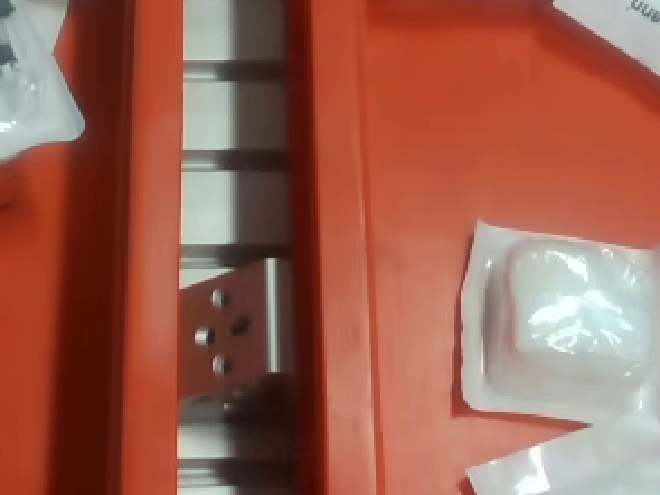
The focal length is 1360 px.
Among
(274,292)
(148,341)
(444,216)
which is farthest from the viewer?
(444,216)

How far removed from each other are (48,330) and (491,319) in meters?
0.156

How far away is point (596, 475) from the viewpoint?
1.545ft

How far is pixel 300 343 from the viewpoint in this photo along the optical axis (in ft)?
1.418

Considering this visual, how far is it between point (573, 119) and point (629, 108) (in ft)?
0.077

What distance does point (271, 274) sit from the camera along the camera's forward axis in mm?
451

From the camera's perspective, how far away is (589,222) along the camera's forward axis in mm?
517

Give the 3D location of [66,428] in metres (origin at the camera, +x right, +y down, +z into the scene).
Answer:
(-0.089, 0.061, 0.461)

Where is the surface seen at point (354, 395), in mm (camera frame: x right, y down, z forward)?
(7, 43, 400)

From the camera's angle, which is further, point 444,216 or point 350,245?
point 444,216

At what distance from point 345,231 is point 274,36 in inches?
5.69

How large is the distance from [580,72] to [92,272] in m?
0.208

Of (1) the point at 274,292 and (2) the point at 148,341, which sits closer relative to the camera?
(2) the point at 148,341

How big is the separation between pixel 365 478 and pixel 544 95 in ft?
0.678

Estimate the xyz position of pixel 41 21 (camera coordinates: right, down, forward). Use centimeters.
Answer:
(-11.2, -8.8, 52.1)

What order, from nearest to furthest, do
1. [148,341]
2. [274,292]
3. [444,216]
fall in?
[148,341] → [274,292] → [444,216]

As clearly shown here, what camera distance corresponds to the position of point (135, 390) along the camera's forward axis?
0.391m

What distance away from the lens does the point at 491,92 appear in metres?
0.536

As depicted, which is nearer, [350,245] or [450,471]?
[350,245]

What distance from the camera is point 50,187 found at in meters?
0.498

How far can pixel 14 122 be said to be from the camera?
451mm

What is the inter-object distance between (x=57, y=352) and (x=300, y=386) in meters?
0.092

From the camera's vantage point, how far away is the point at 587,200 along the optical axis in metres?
0.521
